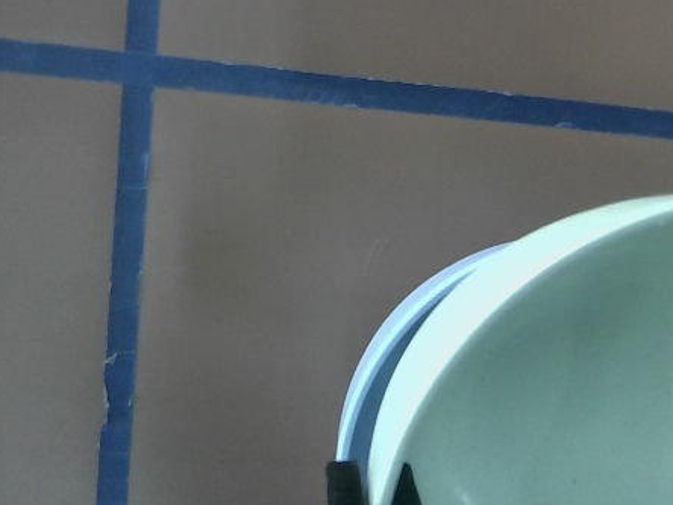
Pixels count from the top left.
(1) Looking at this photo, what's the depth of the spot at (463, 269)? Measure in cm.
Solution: 23.6
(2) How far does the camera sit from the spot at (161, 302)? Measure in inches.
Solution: 9.2
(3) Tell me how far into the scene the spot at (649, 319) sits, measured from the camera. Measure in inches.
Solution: 6.9
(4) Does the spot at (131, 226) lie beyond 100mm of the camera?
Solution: Yes
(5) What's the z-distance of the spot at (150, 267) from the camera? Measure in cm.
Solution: 23.0
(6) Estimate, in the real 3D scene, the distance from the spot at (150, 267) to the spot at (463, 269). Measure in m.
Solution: 0.104
